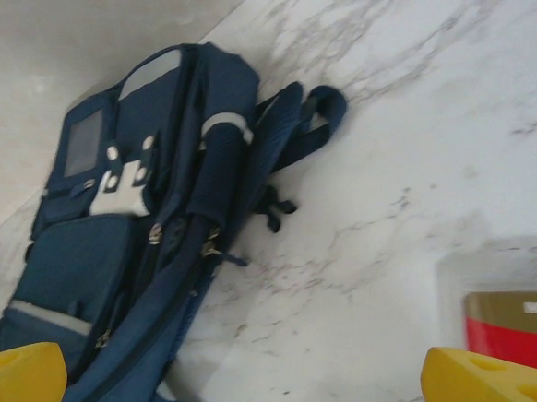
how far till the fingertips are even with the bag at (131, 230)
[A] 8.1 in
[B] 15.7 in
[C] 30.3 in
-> [A] 8.1 in
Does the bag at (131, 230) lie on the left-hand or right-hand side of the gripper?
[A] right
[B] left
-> [B] left
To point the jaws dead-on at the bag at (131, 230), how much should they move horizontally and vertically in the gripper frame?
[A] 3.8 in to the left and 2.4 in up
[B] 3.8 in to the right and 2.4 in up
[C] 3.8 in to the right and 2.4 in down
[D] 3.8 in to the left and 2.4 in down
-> [D] 3.8 in to the left and 2.4 in down
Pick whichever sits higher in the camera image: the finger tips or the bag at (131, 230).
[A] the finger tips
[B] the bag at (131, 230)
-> [B] the bag at (131, 230)
